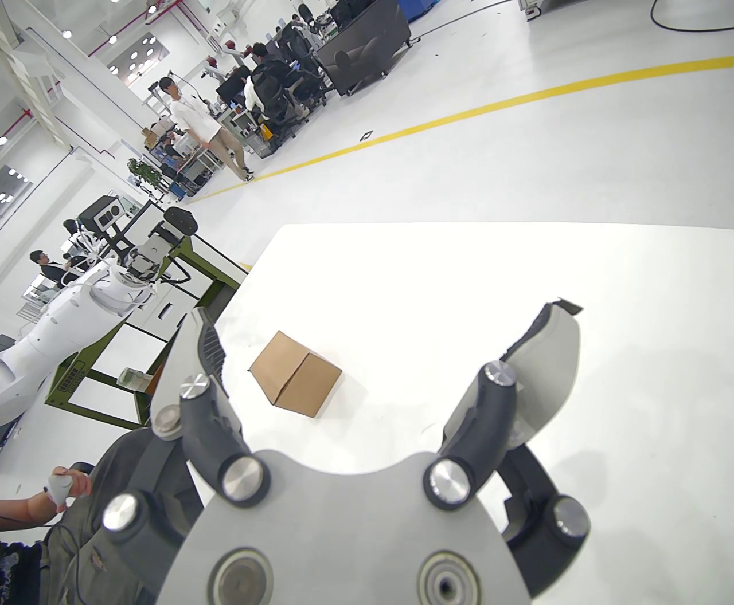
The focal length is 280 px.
Depth to the carton at <295, 372>, please. Report lengths in centimeters. Answer: Close to 35.5 cm.
What depth would a depth sensor at the camera report for pixel <450, 99> in centimeters? Answer: That's 196.4 cm.
Depth estimate for pixel <520, 492>, please. Report lengths in centimeters. Answer: 7.3 cm from the camera.
Relative to the camera, is pixel <226, 225> nearer than pixel <424, 372>? Answer: no
How far is pixel <424, 372> to the carton at <295, 372> in centimeters? Answer: Approximately 16.5 cm.
What depth does the camera see pixel <494, 91> at in centimeters? Answer: Looks like 170.0 cm.
please estimate depth for pixel <440, 64>
Report lengths in centimeters. Answer: 242.1 cm.
